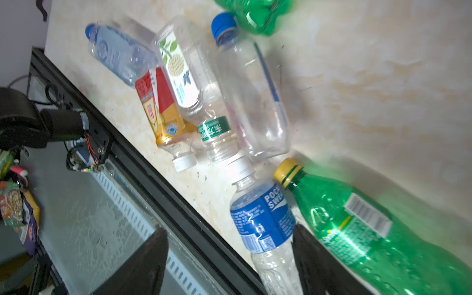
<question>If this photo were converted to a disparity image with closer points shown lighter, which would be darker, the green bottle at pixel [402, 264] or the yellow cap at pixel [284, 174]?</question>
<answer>The yellow cap.</answer>
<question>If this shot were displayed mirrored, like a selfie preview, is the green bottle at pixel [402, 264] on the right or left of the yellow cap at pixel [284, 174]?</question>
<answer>Left.</answer>
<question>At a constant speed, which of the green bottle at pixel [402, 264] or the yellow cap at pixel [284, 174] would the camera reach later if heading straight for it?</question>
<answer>The yellow cap.</answer>
